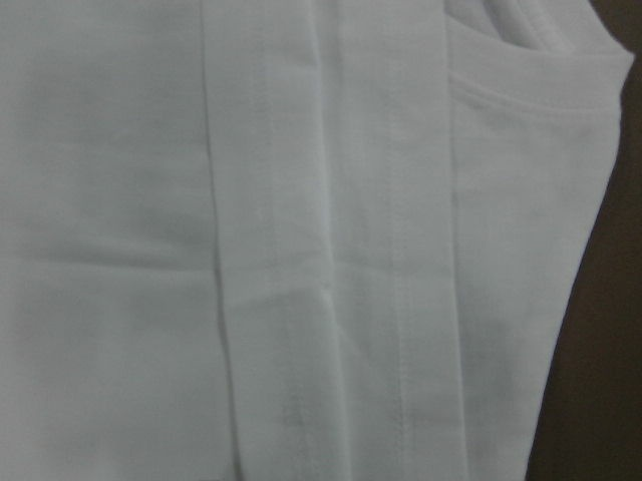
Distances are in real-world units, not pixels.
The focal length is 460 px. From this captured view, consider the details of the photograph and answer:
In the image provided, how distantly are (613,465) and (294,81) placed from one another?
0.577 feet

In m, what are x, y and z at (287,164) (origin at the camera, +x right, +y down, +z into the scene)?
(-0.012, -0.026, 0.164)

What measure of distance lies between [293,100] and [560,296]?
0.119m

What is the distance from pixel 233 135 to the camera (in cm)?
16.5

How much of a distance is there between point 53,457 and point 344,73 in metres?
0.160

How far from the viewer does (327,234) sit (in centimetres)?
16.1

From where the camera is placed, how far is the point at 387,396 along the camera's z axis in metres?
0.152

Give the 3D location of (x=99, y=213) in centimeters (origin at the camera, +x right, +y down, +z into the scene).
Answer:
(-7.5, -0.8, 15.7)

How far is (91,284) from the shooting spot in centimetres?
15.3

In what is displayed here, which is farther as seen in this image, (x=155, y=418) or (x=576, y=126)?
(x=576, y=126)

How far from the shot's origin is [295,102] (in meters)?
0.168

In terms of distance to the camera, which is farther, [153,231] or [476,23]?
[476,23]

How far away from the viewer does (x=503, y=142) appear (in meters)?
0.172

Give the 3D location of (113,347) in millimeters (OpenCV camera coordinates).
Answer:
(-67, 35, 150)

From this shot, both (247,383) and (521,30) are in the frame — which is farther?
(521,30)

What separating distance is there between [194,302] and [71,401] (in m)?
0.048

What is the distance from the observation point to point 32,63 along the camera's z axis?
16.5 centimetres

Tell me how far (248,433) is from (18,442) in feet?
0.232

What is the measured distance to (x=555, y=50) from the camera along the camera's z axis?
0.583ft

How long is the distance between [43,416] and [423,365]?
0.122 meters

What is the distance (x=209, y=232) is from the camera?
0.158 meters
